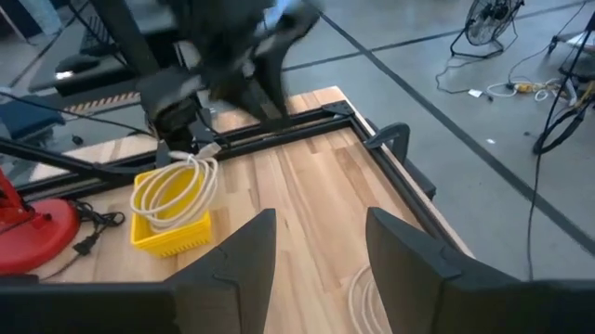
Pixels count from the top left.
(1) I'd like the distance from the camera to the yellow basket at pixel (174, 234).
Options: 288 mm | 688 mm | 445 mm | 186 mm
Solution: 445 mm
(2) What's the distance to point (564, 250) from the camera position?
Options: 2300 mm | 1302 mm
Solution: 1302 mm
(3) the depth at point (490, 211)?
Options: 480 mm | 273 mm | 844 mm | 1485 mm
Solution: 1485 mm
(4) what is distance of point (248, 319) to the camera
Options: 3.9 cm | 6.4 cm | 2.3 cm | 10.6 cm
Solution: 6.4 cm
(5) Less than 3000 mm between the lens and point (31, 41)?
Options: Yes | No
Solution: No
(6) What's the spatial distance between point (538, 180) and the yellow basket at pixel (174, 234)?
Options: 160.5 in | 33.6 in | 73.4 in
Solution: 73.4 in
